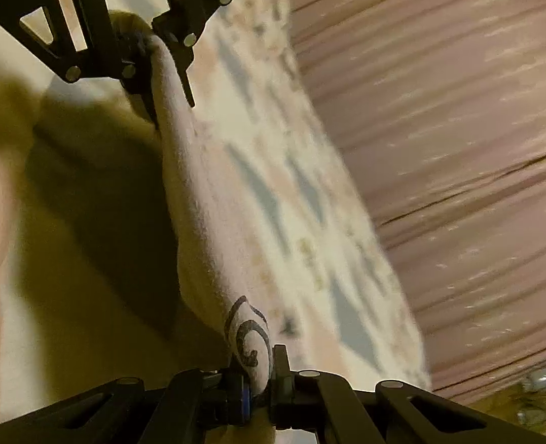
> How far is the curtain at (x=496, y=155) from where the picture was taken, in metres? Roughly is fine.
About 1.71 metres
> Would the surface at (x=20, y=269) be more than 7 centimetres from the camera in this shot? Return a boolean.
True
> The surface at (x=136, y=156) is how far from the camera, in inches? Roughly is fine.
About 9 inches
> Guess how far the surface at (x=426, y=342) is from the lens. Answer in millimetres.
About 1885 millimetres
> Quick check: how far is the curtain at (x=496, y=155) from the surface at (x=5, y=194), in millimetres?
About 2071 millimetres
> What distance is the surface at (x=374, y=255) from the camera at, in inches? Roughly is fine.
About 47 inches
